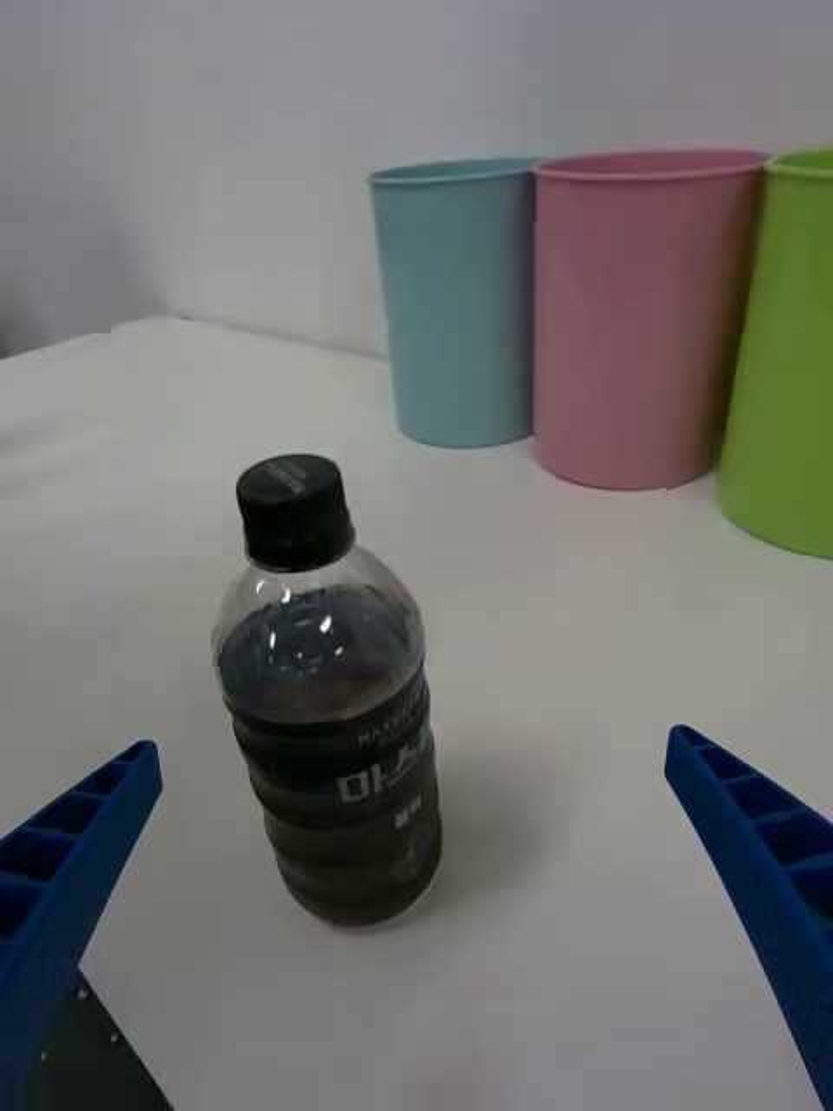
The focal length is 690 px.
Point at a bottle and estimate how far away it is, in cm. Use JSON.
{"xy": [335, 696], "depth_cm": 20.0}
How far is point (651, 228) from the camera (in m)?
0.435
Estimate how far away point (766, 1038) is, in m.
0.228
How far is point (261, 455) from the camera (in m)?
0.654
